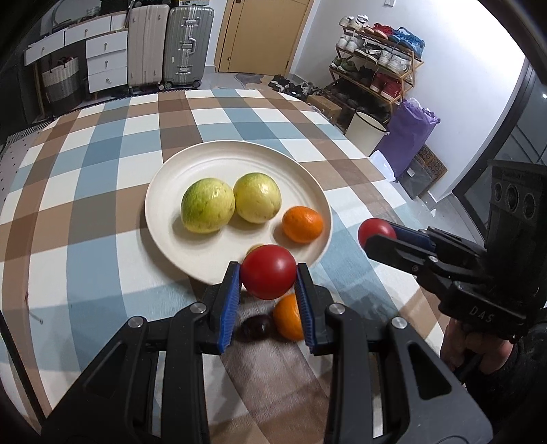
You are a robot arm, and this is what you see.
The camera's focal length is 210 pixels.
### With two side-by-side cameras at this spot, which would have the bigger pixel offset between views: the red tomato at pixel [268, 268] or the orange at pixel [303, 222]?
the red tomato

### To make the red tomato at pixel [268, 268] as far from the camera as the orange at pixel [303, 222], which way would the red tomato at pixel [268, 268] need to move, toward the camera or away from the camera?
away from the camera

